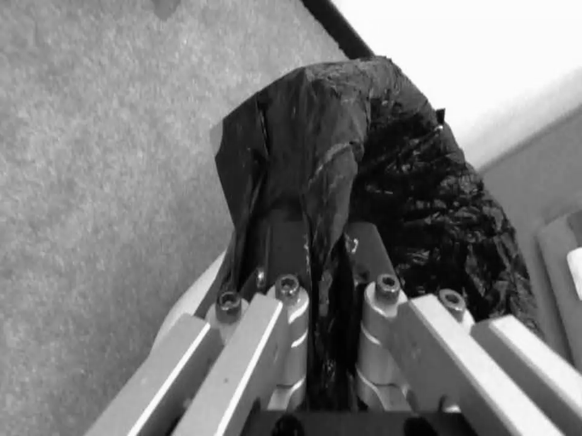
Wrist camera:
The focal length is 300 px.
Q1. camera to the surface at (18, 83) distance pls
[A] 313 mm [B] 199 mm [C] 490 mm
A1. A

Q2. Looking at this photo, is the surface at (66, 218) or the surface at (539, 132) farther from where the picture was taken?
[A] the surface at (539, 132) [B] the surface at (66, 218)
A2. A

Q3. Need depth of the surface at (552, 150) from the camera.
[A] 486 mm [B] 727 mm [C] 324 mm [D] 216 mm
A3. B

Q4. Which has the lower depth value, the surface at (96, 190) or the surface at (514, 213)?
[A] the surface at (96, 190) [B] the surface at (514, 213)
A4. A

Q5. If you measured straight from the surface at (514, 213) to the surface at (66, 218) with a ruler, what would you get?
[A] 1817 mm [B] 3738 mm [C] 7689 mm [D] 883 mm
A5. D

